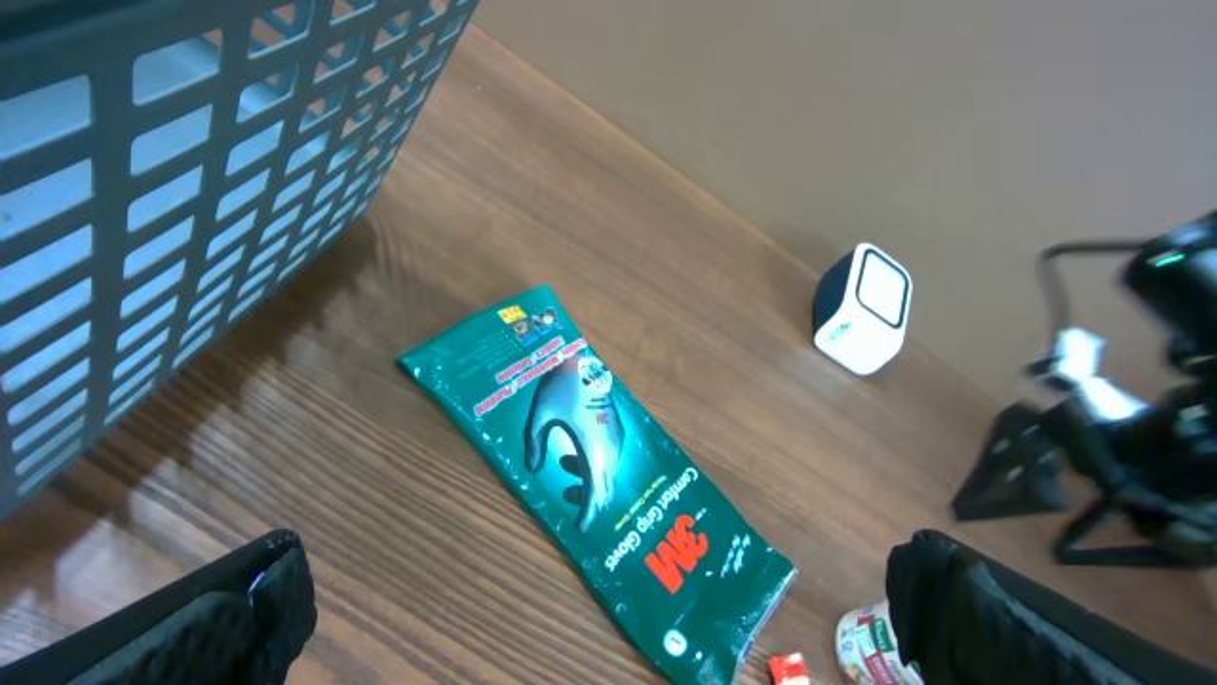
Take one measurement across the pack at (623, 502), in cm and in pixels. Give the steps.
Real size ≈ 28.8 cm
Endpoints: (464, 321), (749, 645)
Size in the image = √((749 - 464)² + (645 - 321)²) = 432 px
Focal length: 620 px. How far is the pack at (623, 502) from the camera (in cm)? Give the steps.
Depth = focal length · real size / size in the image = 620 · 28.8 / 432 = 41.3 cm
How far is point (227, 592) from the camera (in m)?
0.076
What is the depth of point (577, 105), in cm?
71.6
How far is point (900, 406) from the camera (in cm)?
71.5
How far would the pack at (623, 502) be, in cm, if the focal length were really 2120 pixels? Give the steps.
Depth = focal length · real size / size in the image = 2120 · 28.8 / 432 = 141.3 cm
